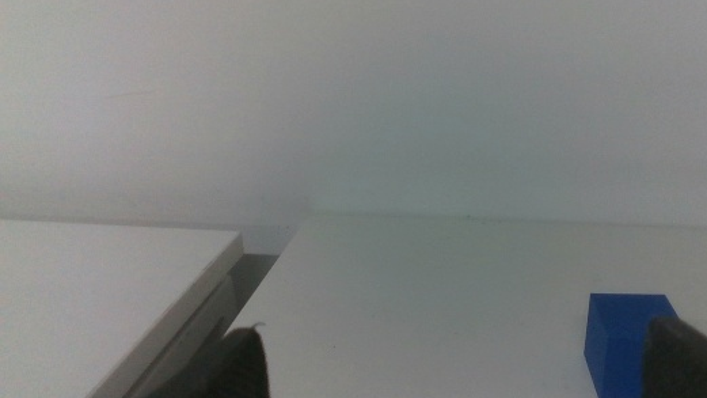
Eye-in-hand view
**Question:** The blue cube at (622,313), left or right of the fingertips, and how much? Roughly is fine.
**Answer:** Right 0.12 metres.

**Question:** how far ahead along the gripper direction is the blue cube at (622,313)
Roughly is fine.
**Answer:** 0.25 metres.

